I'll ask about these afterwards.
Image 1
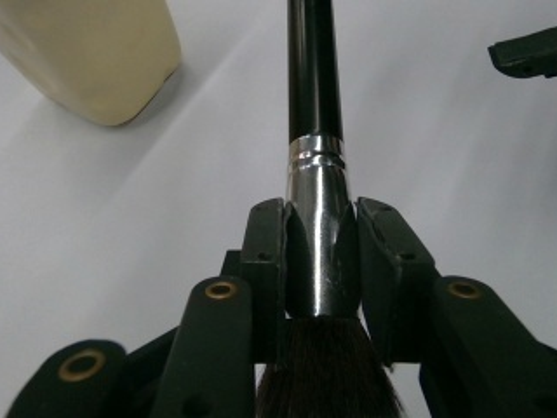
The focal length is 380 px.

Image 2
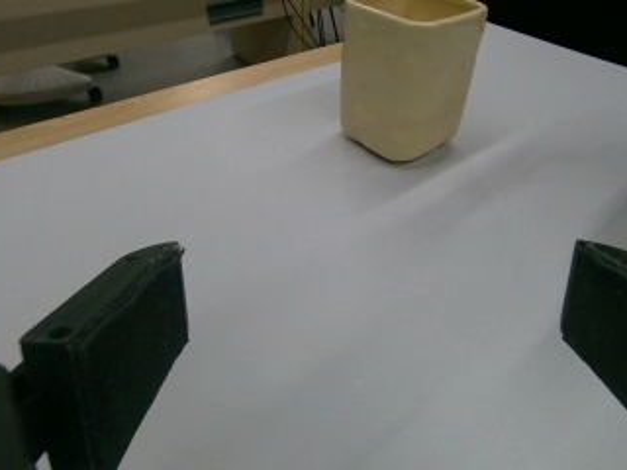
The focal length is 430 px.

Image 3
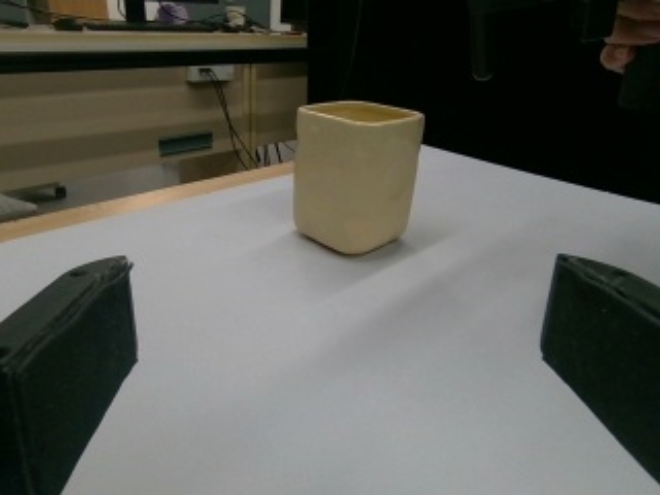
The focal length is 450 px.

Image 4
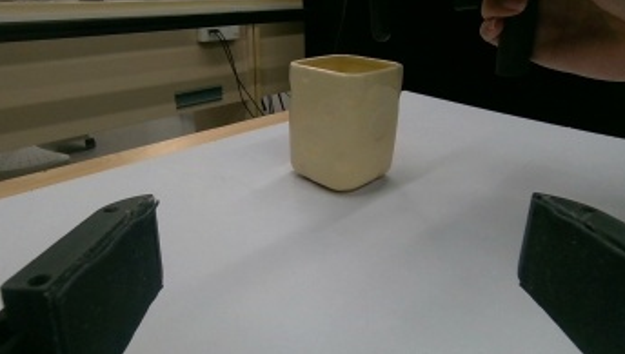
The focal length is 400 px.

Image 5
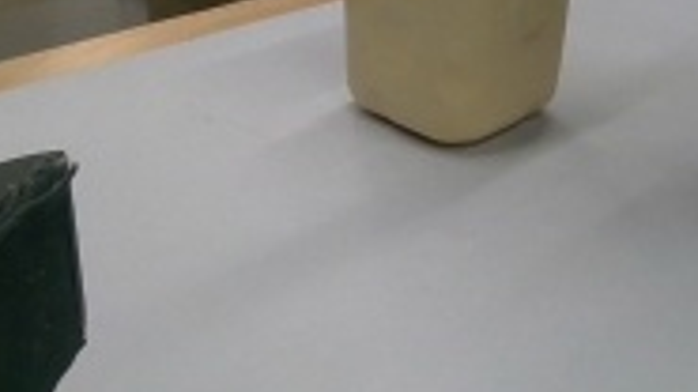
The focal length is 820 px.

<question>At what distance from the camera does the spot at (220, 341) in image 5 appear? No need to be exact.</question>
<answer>Approx. 26 centimetres.</answer>
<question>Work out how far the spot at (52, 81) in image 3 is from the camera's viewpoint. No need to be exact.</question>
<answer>Approx. 118 centimetres.</answer>
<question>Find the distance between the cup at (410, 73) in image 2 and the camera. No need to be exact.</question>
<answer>Approx. 29 centimetres.</answer>
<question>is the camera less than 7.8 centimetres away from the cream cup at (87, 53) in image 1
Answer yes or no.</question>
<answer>No.</answer>
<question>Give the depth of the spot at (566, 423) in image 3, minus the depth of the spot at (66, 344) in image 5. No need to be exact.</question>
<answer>14 centimetres.</answer>
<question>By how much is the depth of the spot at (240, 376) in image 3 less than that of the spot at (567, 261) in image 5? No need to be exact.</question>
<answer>6 centimetres.</answer>
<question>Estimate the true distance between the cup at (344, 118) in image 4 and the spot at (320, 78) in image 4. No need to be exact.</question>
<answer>Approx. 4 centimetres.</answer>
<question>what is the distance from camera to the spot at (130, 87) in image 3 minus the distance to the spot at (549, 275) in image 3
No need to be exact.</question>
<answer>Approx. 97 centimetres.</answer>
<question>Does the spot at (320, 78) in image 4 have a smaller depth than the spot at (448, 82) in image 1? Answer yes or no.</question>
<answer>No.</answer>
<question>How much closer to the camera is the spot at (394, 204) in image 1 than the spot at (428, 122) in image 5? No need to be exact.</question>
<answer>14 centimetres.</answer>
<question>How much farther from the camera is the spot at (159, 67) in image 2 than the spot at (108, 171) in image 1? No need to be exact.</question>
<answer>174 centimetres.</answer>
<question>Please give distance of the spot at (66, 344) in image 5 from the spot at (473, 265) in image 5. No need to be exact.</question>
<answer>Approx. 21 centimetres.</answer>
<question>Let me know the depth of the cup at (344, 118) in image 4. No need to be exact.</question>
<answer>Approx. 33 centimetres.</answer>
